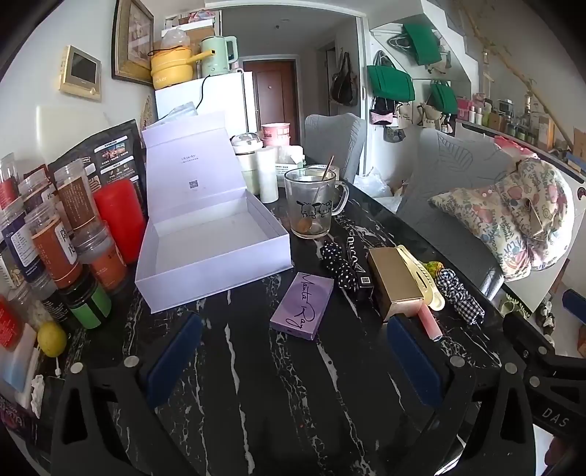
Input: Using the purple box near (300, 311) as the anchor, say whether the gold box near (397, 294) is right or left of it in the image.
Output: right
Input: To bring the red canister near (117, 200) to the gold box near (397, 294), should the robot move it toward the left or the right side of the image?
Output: right
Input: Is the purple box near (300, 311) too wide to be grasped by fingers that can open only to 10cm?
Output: Nope.
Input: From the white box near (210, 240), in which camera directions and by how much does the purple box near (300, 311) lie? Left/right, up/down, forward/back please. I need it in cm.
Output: 16.3 right, 8.6 down, 15.9 back
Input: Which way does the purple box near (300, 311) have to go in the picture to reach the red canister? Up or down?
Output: up
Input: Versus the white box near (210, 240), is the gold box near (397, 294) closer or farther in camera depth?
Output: closer
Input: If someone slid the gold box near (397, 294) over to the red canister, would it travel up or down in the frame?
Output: up
